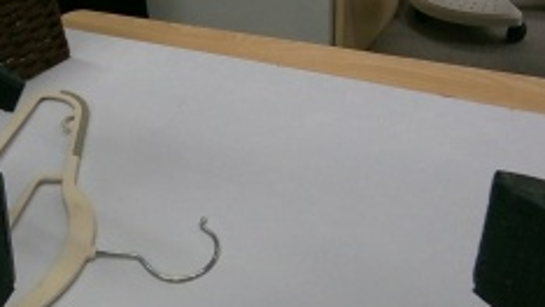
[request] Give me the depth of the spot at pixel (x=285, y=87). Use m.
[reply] Maybe 0.466m.
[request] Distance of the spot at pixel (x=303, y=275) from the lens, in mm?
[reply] 292mm.
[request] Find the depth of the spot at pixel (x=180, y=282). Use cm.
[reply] Approximately 29.0cm.
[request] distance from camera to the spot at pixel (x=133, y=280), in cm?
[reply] 29.0cm, roughly.
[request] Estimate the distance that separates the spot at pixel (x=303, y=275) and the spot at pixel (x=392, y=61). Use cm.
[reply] Roughly 30.6cm.
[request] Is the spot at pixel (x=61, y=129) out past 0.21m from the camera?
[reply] yes
